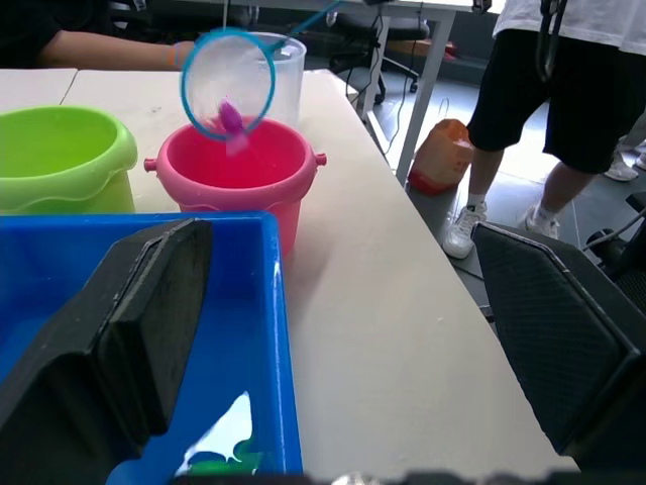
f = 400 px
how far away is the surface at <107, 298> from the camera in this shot 6.0 centimetres
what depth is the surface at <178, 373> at 7.5 centimetres
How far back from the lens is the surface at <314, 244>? 38.0 centimetres
